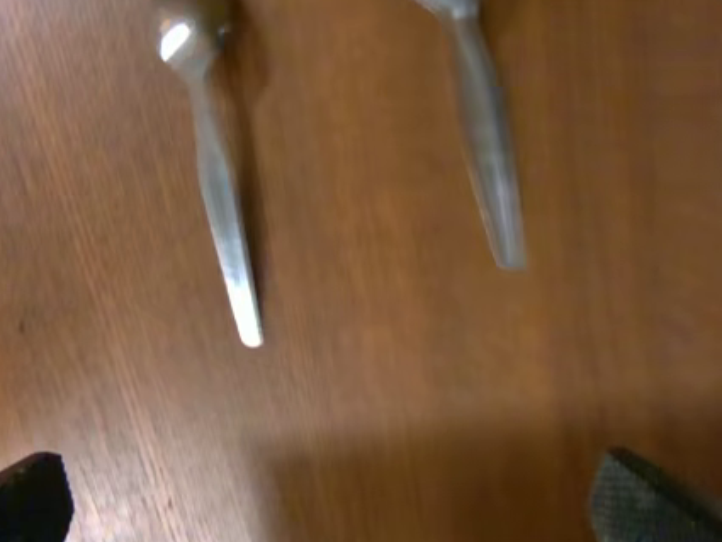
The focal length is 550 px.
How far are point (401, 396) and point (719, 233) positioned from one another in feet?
0.421

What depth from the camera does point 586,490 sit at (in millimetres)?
223

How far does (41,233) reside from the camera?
0.672 ft

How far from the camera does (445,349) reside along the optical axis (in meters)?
0.211

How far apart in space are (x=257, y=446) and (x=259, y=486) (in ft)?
0.061

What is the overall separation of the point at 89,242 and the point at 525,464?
7.52 inches

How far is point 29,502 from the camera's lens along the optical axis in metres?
0.081

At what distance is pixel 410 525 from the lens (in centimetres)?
22.6

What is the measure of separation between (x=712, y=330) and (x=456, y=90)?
0.129 metres

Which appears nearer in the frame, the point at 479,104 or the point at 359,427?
the point at 479,104

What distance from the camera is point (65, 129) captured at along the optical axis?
197mm

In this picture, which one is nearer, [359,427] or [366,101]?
[366,101]

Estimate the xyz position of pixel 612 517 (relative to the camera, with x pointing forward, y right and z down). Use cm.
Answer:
(9.1, 4.1, 4.0)

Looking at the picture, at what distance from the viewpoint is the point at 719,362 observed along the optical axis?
0.690 ft

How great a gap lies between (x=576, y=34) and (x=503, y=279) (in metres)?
0.086

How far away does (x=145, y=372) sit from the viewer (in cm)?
21.5

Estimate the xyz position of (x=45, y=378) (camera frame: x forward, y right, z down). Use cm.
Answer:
(21.7, -12.9, 4.4)

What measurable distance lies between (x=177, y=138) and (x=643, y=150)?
16.4 cm

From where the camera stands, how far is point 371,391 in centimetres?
21.5

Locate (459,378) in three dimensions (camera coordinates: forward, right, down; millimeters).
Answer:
(213, 37, 41)
